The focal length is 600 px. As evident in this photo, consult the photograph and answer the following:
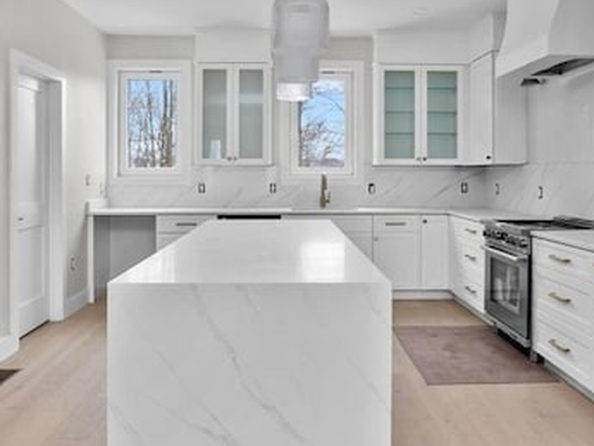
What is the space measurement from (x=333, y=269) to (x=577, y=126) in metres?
2.92

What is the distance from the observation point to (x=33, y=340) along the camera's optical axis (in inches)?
171

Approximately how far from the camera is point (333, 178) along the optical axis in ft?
19.4

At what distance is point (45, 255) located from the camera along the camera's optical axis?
4812 mm

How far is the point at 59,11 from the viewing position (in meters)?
4.56

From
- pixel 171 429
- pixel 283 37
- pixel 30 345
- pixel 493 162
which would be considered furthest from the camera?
pixel 493 162

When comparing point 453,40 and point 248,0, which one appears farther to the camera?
point 453,40

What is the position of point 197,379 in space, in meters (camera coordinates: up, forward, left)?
(-0.47, 1.85, 0.30)

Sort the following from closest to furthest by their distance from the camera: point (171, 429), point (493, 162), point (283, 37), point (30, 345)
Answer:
point (171, 429)
point (283, 37)
point (30, 345)
point (493, 162)

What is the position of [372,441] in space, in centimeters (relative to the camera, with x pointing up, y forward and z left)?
(-67, 188, -23)

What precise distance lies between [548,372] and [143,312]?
274 cm

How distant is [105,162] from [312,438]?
4.59 metres

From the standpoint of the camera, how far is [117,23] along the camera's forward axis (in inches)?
210

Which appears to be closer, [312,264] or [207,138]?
[312,264]

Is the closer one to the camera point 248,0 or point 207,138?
point 248,0

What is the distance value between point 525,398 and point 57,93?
155 inches

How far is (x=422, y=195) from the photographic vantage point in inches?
235

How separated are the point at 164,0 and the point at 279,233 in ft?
8.25

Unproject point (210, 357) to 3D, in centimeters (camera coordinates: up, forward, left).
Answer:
(-40, 185, 26)

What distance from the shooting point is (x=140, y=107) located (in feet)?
19.4

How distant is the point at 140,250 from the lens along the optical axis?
19.1 feet

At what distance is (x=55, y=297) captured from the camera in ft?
16.0

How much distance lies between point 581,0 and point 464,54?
2.04 meters
